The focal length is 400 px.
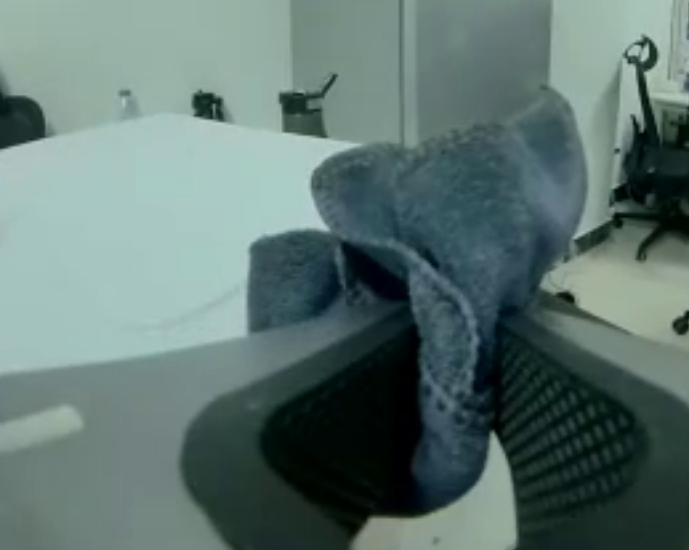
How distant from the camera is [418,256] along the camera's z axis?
0.100 metres

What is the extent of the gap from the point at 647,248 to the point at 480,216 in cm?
224.8

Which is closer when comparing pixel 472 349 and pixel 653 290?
pixel 472 349

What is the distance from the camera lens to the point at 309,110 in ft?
2.080

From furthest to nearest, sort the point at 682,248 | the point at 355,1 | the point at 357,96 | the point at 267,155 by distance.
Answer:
the point at 682,248 → the point at 357,96 → the point at 355,1 → the point at 267,155

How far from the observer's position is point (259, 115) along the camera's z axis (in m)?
1.195

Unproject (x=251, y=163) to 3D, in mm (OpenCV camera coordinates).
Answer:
(-73, -81, 310)

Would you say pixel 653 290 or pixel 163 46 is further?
pixel 653 290

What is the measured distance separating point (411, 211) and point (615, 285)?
75.28 inches

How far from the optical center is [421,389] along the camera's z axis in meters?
0.108

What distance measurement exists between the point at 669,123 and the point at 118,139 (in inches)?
98.20

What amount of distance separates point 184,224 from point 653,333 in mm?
1684

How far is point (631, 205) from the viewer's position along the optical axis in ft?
6.735

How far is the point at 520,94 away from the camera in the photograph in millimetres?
833

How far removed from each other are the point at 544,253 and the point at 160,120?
497mm

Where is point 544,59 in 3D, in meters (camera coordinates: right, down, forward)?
(0.501, -0.531, 0.835)

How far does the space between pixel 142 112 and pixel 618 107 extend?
2.001 metres

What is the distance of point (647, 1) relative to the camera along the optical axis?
149.5cm

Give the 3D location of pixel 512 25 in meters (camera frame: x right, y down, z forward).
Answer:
(0.360, -0.545, 0.720)

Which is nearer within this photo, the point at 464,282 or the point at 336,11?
the point at 464,282

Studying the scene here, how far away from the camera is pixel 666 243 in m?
1.760

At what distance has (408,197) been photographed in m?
0.098

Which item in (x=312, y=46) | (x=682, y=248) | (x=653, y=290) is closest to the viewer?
(x=312, y=46)
